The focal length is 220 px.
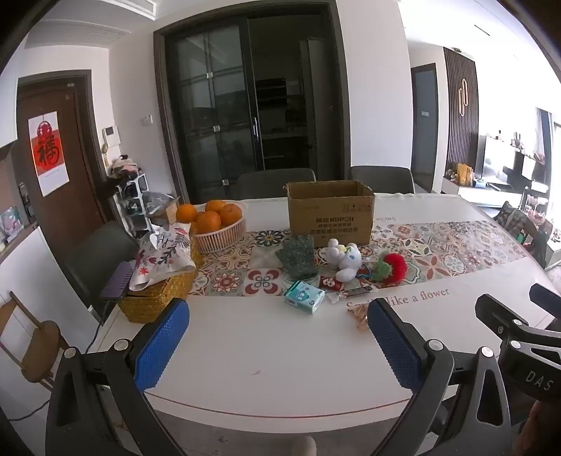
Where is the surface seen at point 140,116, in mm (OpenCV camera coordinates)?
(-1251, -1103, 1429)

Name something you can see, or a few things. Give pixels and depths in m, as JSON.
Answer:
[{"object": "floral cloth", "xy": [167, 253], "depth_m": 0.389}, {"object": "open cardboard box", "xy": [329, 212], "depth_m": 0.540}, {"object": "green knitted cloth", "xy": [297, 257], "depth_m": 0.520}, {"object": "white table", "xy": [280, 368], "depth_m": 0.321}, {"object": "red-and-green pompom toy", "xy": [391, 268], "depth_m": 0.429}, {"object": "white plush toy", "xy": [343, 259], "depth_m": 0.481}]

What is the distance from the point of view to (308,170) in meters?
0.939

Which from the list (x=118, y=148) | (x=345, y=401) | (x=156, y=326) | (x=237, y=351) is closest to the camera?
(x=156, y=326)

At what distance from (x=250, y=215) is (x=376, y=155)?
1.330m

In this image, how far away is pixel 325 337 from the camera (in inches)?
14.36

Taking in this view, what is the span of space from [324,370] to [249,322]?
180mm

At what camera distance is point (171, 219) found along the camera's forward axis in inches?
70.90

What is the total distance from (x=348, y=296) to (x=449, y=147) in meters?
3.056

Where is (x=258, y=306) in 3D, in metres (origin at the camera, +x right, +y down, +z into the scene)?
(-0.042, 0.146, 0.448)

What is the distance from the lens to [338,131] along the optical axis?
1611 mm

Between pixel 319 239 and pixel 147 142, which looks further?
pixel 147 142

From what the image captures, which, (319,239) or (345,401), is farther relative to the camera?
(319,239)

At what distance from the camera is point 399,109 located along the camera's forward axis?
1333 mm

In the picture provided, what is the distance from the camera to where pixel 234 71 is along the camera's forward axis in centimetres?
134.2

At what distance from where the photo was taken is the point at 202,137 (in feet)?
5.462

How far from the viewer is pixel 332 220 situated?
552 mm

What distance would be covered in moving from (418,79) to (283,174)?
3724mm
